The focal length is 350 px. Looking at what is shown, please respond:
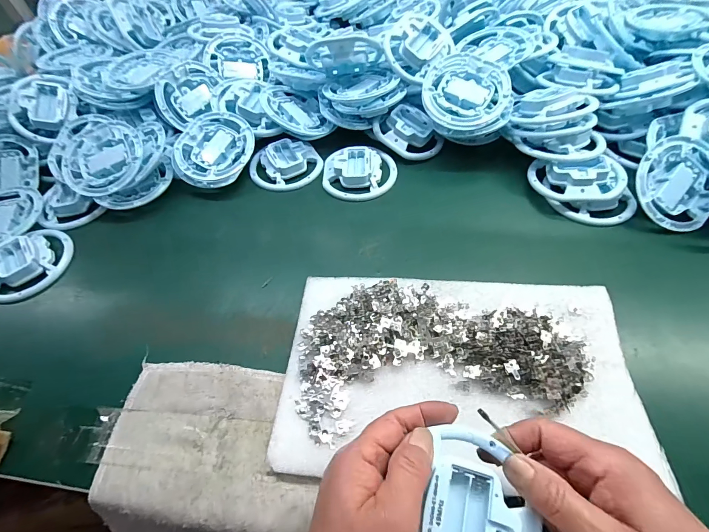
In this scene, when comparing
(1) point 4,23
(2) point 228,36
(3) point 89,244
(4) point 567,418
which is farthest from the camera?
(1) point 4,23

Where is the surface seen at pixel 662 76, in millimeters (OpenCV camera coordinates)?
(389, -241, 447)

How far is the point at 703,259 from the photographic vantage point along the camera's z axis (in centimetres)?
38.1

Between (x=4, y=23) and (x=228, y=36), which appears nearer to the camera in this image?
(x=228, y=36)

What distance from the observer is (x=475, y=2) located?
0.568m

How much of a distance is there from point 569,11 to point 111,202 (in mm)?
734

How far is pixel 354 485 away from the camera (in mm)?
203

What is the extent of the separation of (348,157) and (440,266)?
0.658 feet

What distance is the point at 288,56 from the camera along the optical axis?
0.566 m

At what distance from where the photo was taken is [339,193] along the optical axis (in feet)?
1.522

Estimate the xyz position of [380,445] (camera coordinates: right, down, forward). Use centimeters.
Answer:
(1.7, 11.4, 22.5)

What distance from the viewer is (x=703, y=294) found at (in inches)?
14.12

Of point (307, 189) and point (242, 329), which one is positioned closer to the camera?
point (242, 329)

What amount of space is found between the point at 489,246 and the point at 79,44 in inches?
30.18

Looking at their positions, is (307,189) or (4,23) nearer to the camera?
(307,189)

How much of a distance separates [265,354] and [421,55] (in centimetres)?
42.8

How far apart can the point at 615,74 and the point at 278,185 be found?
1.607 ft

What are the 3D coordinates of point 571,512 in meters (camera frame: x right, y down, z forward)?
(0.117, 0.133, 0.191)

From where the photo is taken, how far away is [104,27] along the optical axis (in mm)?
600

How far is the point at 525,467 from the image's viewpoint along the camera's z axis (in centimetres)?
21.4

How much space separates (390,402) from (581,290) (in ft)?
0.751

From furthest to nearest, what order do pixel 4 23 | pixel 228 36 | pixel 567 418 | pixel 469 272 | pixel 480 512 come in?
pixel 4 23, pixel 228 36, pixel 469 272, pixel 567 418, pixel 480 512

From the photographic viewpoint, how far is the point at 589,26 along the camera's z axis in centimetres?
54.3
